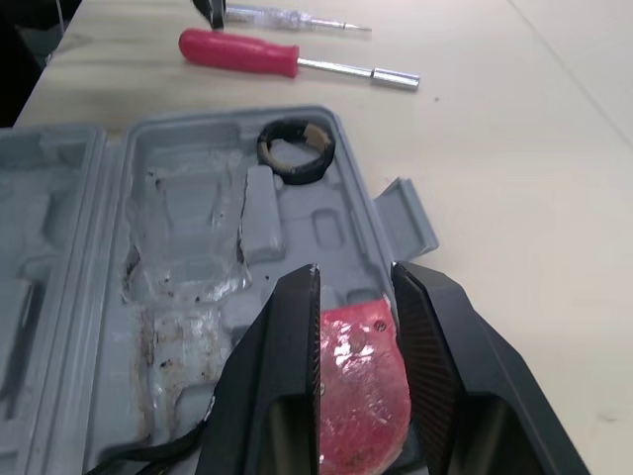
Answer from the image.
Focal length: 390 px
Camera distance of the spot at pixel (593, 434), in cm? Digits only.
15.8
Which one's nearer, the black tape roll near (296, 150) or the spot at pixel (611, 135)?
black tape roll near (296, 150)
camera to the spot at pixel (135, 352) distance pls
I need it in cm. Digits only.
15.3
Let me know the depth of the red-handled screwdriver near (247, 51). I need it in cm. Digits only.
27.6
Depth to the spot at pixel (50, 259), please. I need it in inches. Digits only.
7.0
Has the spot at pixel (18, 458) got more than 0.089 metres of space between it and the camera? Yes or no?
Yes
